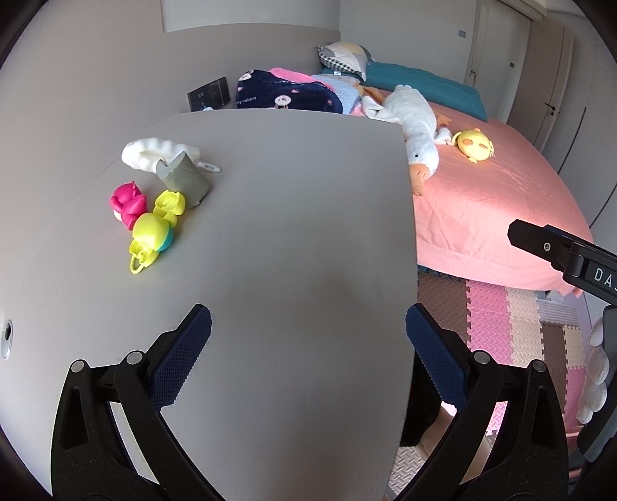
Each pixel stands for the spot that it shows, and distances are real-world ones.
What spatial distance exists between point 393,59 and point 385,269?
2.99m

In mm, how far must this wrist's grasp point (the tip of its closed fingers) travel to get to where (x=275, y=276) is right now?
53

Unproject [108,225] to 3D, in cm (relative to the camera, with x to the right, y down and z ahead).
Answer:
(-24.2, -2.5, 21.0)

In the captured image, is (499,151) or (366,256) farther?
(499,151)

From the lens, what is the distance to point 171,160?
0.621 ft

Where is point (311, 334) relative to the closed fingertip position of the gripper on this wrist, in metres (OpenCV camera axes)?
(0.001, 0.023, 0.018)

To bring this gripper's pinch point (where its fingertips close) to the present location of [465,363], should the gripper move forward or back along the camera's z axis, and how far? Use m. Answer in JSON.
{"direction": "back", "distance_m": 0.069}

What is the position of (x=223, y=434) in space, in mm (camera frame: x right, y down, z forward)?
(-52, 113, 102)

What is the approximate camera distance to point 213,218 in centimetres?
21.2

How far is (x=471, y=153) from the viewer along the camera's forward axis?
0.87 metres

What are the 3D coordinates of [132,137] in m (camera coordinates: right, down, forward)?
(-0.354, -0.217, 0.340)

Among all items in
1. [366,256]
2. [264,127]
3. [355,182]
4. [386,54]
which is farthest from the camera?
[386,54]

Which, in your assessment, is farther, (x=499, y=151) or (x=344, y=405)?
(x=499, y=151)

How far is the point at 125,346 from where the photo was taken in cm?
12.9

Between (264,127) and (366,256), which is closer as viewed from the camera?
(366,256)

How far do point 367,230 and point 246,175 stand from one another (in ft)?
0.48

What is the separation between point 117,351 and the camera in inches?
4.94

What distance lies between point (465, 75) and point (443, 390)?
10.851 feet

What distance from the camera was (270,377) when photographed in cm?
12.9

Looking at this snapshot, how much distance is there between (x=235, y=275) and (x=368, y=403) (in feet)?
0.43

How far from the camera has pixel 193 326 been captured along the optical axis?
8.9cm

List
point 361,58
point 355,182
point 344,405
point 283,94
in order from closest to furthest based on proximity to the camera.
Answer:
point 344,405 < point 355,182 < point 283,94 < point 361,58

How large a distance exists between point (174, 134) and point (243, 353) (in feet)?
1.34

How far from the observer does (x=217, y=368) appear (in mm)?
130

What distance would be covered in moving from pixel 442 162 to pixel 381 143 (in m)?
0.69

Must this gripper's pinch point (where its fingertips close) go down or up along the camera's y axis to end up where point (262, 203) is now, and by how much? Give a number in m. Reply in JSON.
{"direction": "up", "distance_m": 0.076}

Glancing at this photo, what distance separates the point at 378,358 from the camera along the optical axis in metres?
0.14
